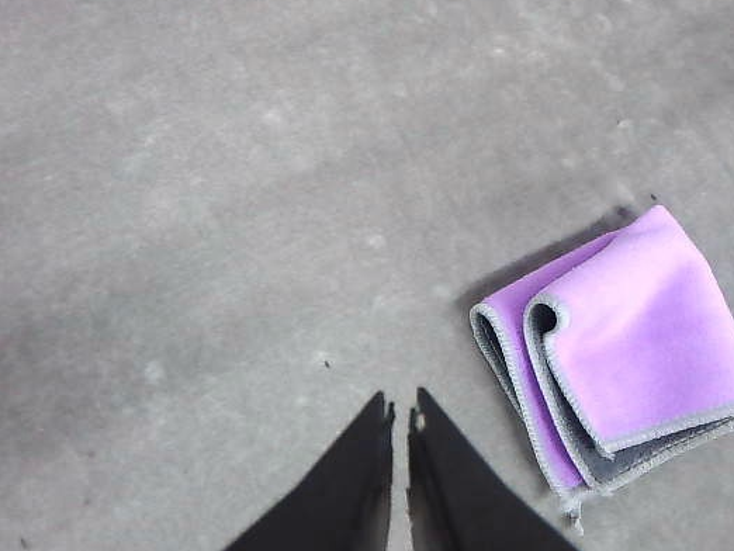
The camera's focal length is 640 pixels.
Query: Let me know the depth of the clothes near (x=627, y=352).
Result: ~339 millimetres
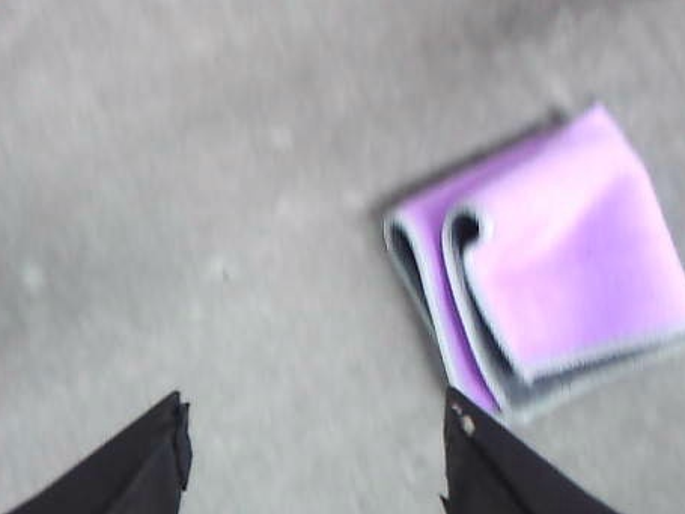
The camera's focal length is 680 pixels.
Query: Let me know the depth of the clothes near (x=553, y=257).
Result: ~344 millimetres
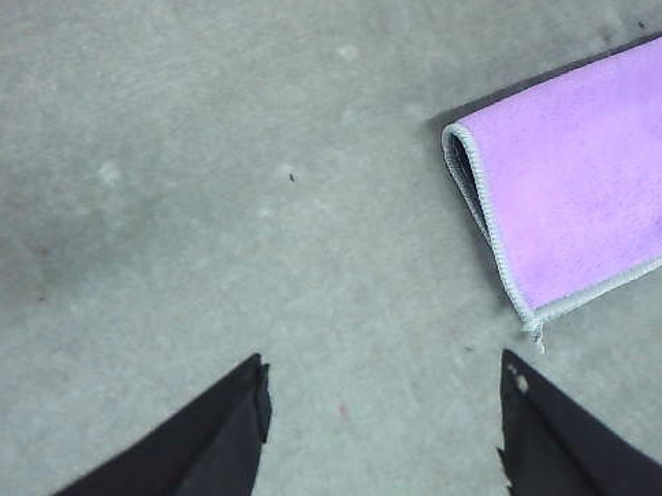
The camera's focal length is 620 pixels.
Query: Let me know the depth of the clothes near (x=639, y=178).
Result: ~324 millimetres
